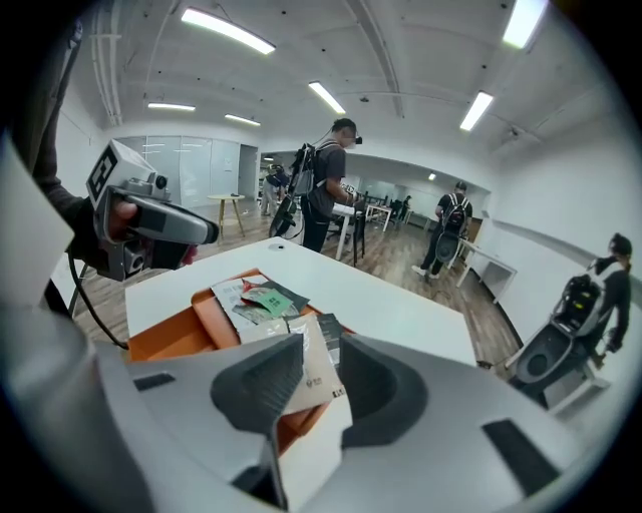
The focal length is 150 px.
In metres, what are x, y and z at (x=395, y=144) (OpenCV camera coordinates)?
(1.847, -2.947, 3.086)

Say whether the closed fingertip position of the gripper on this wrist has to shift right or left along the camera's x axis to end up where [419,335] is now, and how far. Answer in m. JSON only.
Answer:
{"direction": "right", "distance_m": 0.233}

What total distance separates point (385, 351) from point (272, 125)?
658.6 cm

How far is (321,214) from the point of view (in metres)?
1.213

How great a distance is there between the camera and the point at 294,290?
0.379 meters

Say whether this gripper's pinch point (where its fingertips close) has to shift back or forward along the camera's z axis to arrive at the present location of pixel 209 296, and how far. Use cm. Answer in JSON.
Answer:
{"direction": "forward", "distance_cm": 10.3}

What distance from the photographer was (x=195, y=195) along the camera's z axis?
3.619m

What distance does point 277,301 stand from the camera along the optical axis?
0.208 meters

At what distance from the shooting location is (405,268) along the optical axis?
2.505m

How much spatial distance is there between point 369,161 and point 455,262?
12.555ft

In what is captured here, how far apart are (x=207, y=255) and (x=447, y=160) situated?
5189 mm

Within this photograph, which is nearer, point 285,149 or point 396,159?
point 396,159

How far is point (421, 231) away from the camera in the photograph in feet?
15.238

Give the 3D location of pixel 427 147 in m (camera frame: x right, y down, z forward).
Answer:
(2.536, -2.732, 2.728)

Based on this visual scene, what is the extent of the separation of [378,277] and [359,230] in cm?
73.0

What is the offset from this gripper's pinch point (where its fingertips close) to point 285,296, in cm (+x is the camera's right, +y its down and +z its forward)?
(-5.2, 0.3, 12.3)

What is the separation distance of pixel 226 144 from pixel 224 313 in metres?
6.214

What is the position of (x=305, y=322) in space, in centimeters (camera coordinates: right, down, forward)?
(-2.2, 7.6, 17.8)

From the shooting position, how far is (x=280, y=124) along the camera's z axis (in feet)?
13.233

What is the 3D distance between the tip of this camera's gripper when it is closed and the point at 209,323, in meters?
0.169

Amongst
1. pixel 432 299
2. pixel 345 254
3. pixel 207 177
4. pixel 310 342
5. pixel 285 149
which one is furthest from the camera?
pixel 285 149

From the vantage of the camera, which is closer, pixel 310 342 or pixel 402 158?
pixel 310 342

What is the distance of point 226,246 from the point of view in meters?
2.052

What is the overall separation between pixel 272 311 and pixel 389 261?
109.63 inches

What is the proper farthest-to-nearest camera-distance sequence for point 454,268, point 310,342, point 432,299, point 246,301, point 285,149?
point 285,149 > point 454,268 > point 432,299 > point 246,301 > point 310,342

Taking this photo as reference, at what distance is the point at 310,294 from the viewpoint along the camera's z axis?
37.7 centimetres

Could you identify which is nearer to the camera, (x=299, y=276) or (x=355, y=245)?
(x=299, y=276)
